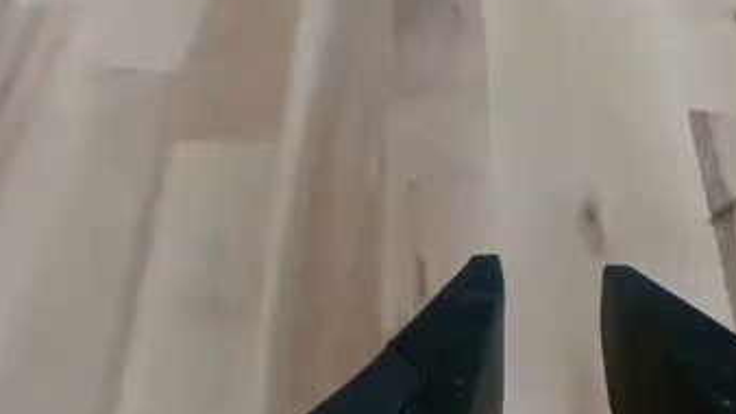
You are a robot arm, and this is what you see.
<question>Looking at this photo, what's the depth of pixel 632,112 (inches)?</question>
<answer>11.8 inches</answer>
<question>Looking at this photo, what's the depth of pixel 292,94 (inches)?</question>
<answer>12.4 inches</answer>
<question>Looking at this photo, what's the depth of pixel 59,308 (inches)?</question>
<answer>10.9 inches</answer>
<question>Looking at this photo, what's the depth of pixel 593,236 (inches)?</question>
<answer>10.8 inches</answer>
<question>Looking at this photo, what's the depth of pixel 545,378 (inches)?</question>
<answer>9.9 inches</answer>
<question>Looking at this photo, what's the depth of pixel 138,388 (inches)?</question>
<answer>10.3 inches</answer>
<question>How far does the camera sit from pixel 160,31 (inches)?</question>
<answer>13.2 inches</answer>
